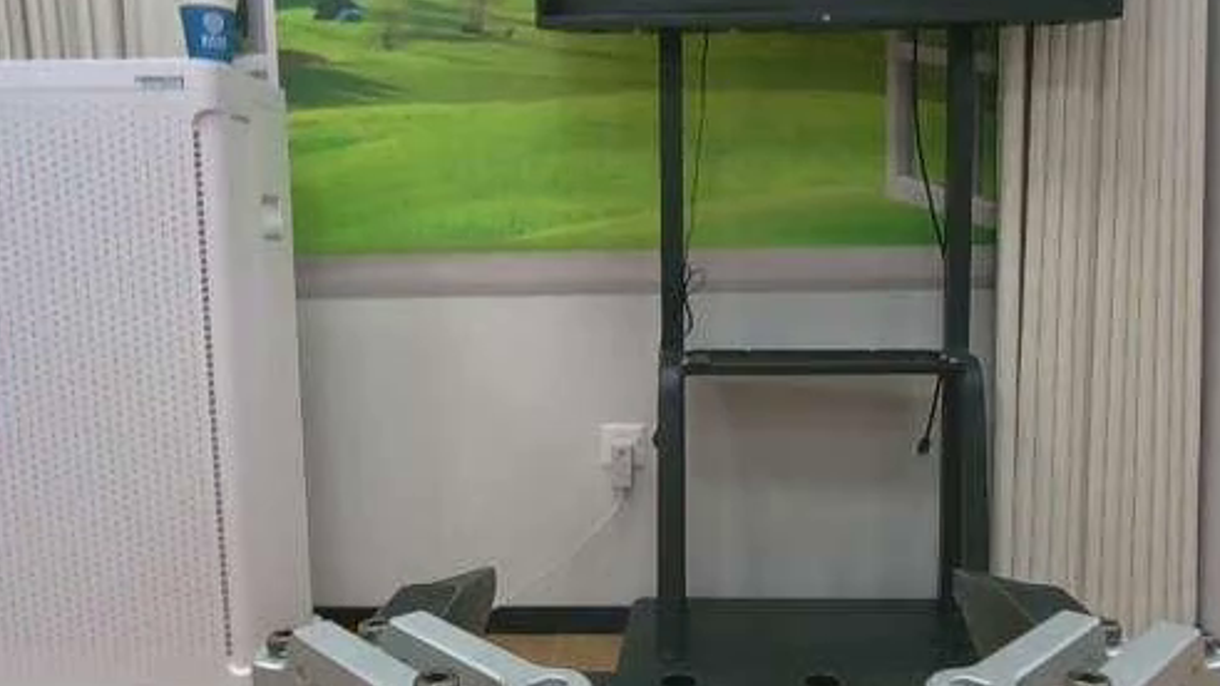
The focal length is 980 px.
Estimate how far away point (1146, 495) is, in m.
1.78
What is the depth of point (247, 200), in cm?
150.2
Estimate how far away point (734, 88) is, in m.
1.85
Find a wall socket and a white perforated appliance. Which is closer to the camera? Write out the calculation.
Wall socket: pixel (622, 443), depth ≈ 192.3 cm
White perforated appliance: pixel (103, 543), depth ≈ 146.2 cm
Comparison: 146.2 < 192.3
Answer: white perforated appliance
